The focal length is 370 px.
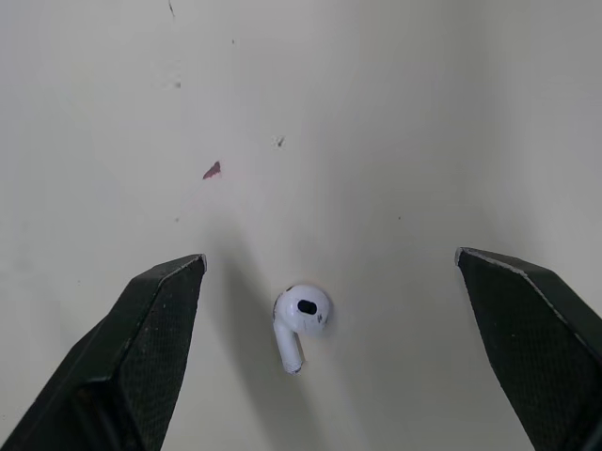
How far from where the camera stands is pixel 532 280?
71 millimetres

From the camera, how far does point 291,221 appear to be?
0.115 meters

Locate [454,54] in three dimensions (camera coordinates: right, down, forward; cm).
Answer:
(4.4, -4.9, 10.4)

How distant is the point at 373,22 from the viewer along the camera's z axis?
0.104 m

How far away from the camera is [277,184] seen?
0.114 m

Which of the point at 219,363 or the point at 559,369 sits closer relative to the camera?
the point at 559,369

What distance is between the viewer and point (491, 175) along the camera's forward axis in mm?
107

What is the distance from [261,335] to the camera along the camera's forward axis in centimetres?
12.0

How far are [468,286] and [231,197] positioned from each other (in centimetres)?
7.3

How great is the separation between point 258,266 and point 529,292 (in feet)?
0.245

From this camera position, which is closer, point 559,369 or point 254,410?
point 559,369

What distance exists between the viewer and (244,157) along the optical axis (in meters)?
0.114

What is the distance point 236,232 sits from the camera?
0.117m

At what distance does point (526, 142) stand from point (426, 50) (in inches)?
1.55

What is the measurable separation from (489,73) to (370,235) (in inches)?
2.27

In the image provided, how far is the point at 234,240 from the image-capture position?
0.386 ft

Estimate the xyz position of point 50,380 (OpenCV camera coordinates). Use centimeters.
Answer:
(-4.1, 2.5, 5.9)

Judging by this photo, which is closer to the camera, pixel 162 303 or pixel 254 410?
pixel 162 303

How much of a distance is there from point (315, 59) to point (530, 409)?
0.101 meters

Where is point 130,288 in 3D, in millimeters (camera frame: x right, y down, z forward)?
(-34, 12, 73)

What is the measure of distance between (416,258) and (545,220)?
0.039m
